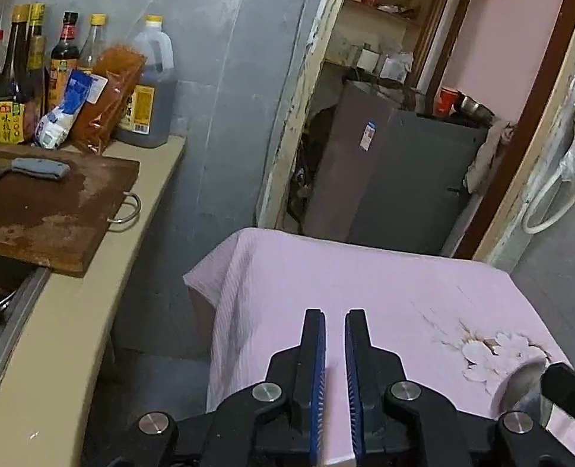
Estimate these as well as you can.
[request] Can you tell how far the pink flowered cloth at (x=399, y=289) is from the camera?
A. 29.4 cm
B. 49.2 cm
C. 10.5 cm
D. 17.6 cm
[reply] B.
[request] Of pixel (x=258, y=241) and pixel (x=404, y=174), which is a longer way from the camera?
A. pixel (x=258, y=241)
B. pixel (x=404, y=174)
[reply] B.
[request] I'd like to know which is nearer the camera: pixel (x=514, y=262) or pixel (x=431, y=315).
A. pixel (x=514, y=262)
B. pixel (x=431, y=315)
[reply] B.
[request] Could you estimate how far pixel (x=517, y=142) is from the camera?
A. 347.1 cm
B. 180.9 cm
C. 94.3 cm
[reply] C.
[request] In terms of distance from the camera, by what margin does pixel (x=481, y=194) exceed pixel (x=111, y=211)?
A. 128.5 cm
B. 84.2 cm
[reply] B.
